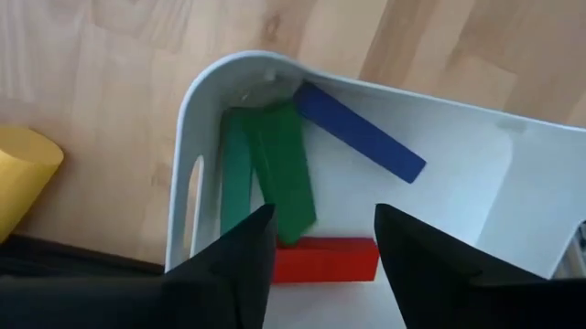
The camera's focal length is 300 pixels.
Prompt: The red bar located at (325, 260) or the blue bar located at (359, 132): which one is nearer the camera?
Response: blue bar

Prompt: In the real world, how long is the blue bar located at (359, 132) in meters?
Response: 0.081

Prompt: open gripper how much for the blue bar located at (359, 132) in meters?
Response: 0.016

